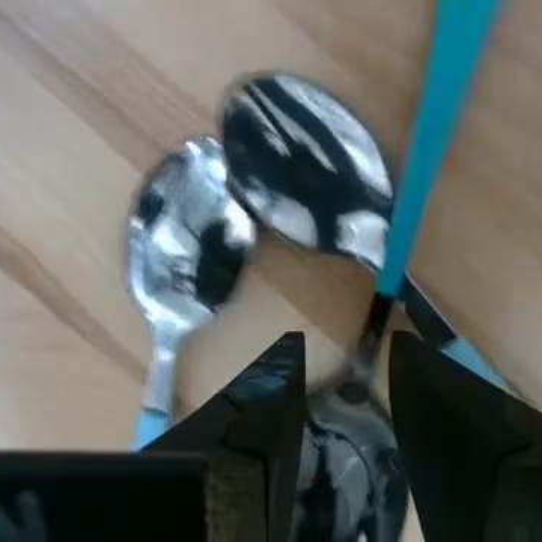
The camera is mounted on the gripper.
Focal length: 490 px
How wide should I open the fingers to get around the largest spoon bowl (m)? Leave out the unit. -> 0.039
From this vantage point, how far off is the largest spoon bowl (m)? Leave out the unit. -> 0.100
